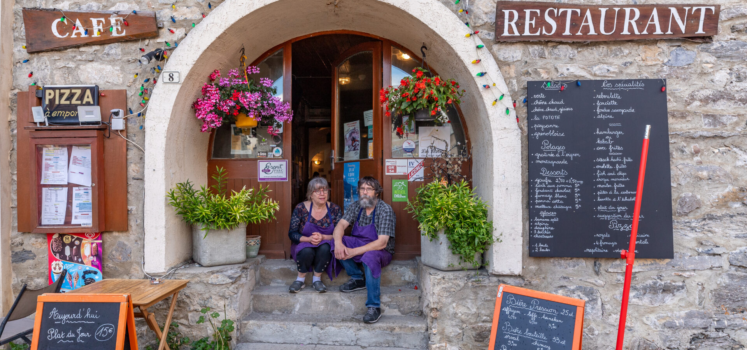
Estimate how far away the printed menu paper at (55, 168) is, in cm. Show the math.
Endpoints: (54, 147), (54, 184)
Real span ≈ 34.0 cm
Span in the image = 184 - 147 = 37 px
Focal length ≈ 390 px
Depth = focal length × real span / span in the image = 390 × 34.0 / 37 = 358.4 cm
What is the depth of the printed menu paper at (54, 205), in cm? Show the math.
Endpoints: (54, 187), (54, 224)
Real span ≈ 34.0 cm
Span in the image = 224 - 187 = 37 px
Depth = focal length × real span / span in the image = 390 × 34.0 / 37 = 358.4 cm
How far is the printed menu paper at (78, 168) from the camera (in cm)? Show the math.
Endpoints: (80, 146), (79, 184)
Real span ≈ 34.9 cm
Span in the image = √((80 - 79)² + (184 - 146)²) = 38 px
Depth = focal length × real span / span in the image = 390 × 34.9 / 38 = 358.2 cm
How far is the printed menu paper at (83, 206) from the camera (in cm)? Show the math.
Endpoints: (82, 186), (82, 226)
Real span ≈ 36.3 cm
Span in the image = 226 - 186 = 40 px
Depth = focal length × real span / span in the image = 390 × 36.3 / 40 = 353.9 cm
